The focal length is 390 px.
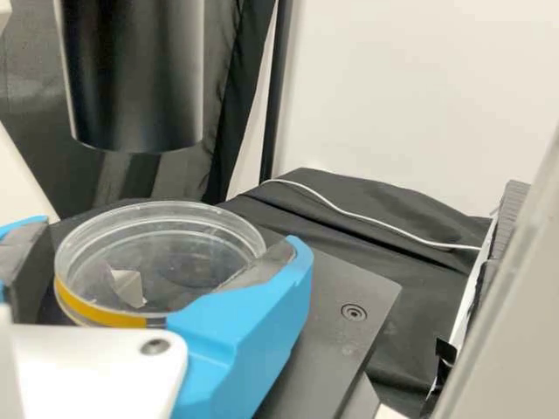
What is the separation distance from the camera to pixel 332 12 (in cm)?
89.8

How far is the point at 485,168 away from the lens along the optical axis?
84.6 cm

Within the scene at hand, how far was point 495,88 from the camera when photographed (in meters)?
0.785

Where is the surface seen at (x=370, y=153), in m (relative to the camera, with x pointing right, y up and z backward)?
(0.225, 0.137, -0.968)

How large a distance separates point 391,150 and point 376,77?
0.172 metres

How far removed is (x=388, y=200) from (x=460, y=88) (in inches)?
11.93

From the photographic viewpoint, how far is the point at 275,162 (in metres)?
1.129

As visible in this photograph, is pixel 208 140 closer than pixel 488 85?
No

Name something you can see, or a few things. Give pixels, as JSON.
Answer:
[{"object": "dark screw", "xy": [155, 346]}]

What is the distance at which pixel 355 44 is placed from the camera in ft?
2.941

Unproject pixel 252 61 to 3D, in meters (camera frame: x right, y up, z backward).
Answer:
(-0.067, 0.376, -1.007)

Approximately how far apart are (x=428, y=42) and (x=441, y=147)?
223 millimetres

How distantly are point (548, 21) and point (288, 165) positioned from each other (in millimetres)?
649

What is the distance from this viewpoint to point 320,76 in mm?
966

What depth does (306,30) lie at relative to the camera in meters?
0.945

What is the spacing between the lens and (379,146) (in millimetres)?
950

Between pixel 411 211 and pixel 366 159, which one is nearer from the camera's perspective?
pixel 411 211
